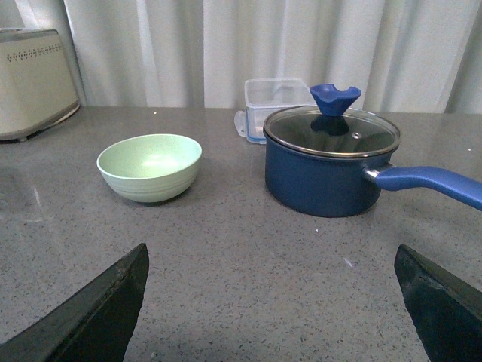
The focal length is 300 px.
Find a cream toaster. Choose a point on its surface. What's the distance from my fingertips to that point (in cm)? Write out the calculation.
Where the fingertips would meet: at (264, 252), depth ~ 10.0 cm
Cream toaster: at (39, 97), depth ~ 59.0 cm
Forward = object depth - fingertip depth = 59.0 - 10.0 = 49.0 cm
Right of the fingertips ~ -40.9 cm
Down from the fingertips ~ -19.5 cm
Straight-line distance = sqrt(forward**2 + right**2 + down**2) = sqrt(49.0**2 + (-40.9)**2 + (-19.5)**2) = 66.7 cm
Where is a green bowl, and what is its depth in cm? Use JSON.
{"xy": [149, 167], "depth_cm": 44.6}
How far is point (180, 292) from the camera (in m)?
0.270
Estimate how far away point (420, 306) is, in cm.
8.7
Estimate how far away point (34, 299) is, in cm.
26.4
